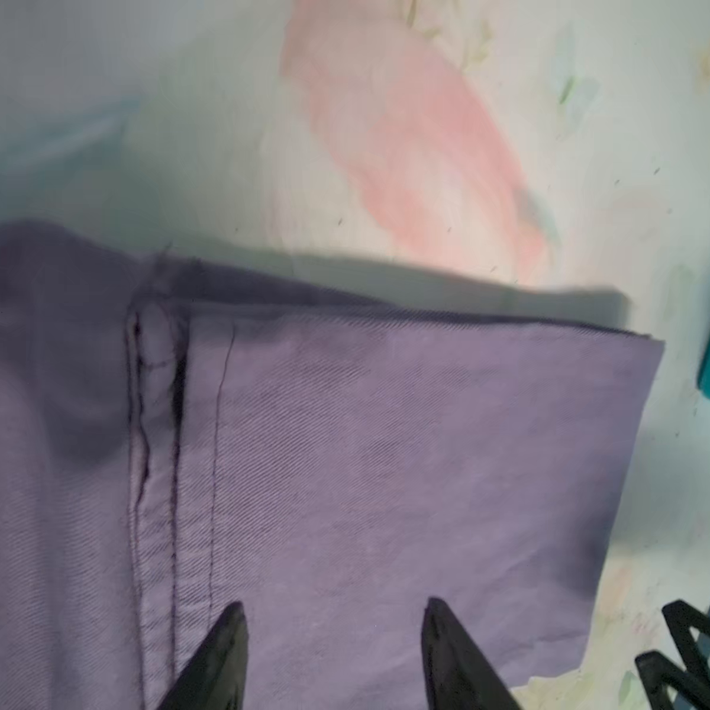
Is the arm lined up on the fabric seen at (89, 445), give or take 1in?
nope

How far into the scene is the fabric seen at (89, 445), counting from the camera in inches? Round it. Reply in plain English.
Relative to the camera, the fabric seen at (89, 445) sits at a depth of 5in.

